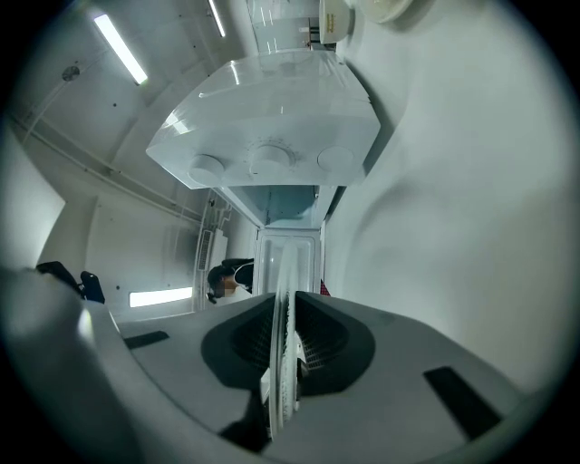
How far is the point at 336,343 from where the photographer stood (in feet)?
0.201

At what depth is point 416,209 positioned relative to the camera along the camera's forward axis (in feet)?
0.273

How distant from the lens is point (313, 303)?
0.087 metres

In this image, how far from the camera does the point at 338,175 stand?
0.144 meters

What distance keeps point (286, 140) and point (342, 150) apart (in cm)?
5.0

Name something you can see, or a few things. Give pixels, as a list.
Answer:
- plate [283, 298]

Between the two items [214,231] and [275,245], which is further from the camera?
[214,231]

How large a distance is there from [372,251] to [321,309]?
11.7 centimetres

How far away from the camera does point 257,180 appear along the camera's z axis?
0.164m

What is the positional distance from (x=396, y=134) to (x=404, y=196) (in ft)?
0.186

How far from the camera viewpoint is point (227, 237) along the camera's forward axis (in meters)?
3.813

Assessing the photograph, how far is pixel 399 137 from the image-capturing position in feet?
0.285

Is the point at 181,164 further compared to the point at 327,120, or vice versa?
the point at 181,164

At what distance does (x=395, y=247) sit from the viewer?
0.112 meters

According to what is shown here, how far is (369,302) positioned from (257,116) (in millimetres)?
235

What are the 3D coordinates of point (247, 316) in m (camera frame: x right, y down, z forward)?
(-0.025, 0.051, 0.070)

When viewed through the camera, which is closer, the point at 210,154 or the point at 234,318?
the point at 234,318

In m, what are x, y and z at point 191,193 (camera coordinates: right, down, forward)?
(-2.391, -0.869, 2.834)
